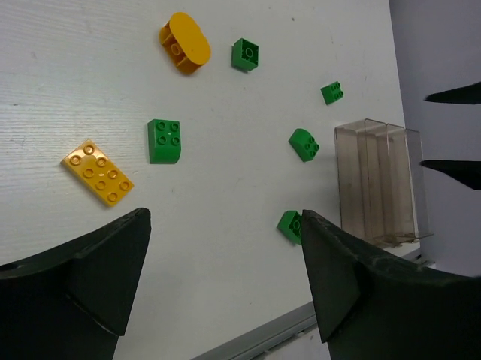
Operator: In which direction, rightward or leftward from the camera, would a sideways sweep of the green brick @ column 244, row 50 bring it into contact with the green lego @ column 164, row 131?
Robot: leftward
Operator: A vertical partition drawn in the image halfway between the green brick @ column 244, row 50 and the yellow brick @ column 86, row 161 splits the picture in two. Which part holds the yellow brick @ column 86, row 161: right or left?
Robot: left
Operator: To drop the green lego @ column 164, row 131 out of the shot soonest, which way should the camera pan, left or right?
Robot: right
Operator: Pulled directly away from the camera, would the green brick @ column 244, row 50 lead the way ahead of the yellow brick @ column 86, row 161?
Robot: yes
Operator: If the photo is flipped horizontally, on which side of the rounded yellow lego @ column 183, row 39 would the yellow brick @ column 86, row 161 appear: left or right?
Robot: right
